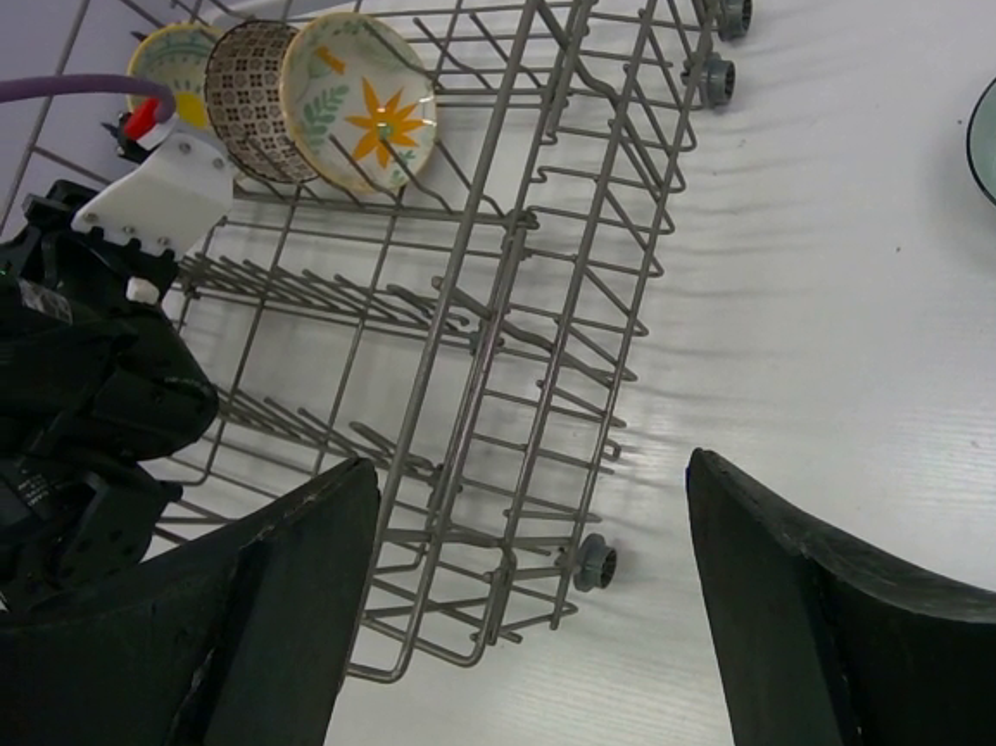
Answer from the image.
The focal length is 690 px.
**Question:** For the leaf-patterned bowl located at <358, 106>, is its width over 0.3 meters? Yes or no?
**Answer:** No

